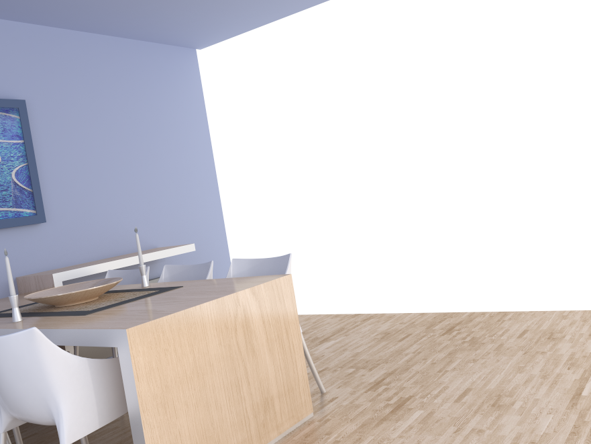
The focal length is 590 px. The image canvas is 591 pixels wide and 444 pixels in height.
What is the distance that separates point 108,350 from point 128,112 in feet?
6.60

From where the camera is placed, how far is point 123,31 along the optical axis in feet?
16.6

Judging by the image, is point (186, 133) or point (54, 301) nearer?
point (54, 301)

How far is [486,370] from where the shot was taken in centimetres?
322

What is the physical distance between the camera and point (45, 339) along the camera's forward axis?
6.81 ft

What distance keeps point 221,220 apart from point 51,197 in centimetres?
181

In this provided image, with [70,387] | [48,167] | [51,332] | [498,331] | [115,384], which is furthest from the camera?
[48,167]

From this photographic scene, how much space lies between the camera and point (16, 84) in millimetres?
4389

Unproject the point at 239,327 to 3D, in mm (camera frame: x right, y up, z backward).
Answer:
(-246, -460, -2614)

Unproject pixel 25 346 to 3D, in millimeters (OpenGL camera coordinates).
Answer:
(-928, -428, -2070)

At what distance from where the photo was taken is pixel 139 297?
9.75ft

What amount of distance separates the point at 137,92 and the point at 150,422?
146 inches

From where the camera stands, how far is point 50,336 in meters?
2.44

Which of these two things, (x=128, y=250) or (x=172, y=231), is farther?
(x=172, y=231)

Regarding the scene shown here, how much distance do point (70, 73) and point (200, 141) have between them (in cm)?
143

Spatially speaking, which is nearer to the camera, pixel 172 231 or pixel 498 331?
pixel 498 331

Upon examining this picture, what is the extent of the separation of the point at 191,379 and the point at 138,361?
27 cm

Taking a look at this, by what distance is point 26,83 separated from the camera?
4.45 meters

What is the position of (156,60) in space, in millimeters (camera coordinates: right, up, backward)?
(-1279, 1490, -5492)

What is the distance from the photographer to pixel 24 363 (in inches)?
82.1

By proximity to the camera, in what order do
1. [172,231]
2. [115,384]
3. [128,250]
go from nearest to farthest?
[115,384]
[128,250]
[172,231]

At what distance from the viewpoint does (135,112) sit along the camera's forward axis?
5240 millimetres

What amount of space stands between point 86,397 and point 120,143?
3265mm
